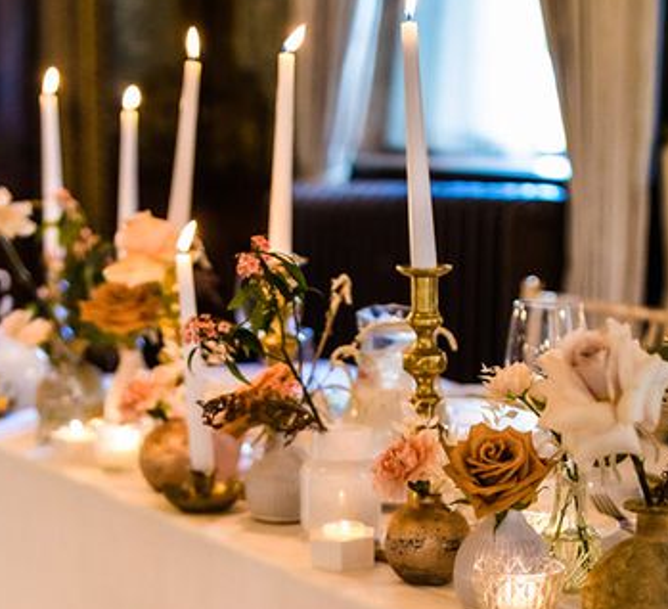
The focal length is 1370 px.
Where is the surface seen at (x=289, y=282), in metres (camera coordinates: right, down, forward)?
(-0.04, -0.02, 1.36)

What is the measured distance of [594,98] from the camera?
2976mm

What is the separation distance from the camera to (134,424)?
1.67 meters

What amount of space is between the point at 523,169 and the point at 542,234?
1.04ft

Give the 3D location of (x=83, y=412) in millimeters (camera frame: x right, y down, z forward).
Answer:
(-330, 142, 1794)

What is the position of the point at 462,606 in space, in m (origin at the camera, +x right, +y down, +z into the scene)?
(0.11, 0.26, 1.18)

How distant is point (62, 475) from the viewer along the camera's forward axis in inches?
65.9

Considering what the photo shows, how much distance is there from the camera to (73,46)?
430 centimetres

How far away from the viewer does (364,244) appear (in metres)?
3.58

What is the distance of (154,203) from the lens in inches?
169

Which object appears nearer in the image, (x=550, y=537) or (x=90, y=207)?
(x=550, y=537)

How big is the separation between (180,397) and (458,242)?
5.72 ft

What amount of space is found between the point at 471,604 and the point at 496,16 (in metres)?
2.51

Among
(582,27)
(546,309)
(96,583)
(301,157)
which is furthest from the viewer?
(301,157)

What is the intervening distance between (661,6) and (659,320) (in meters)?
0.90

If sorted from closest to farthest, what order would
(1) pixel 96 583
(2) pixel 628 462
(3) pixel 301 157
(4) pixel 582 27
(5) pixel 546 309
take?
(2) pixel 628 462
(5) pixel 546 309
(1) pixel 96 583
(4) pixel 582 27
(3) pixel 301 157

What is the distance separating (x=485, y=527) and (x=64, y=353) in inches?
33.2

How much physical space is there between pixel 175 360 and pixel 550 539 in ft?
1.77

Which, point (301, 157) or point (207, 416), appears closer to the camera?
point (207, 416)

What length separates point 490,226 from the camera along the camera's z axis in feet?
10.4

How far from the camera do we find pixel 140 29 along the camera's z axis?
14.5 ft

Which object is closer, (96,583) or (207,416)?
(207,416)

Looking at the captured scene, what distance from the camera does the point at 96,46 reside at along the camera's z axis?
4326mm
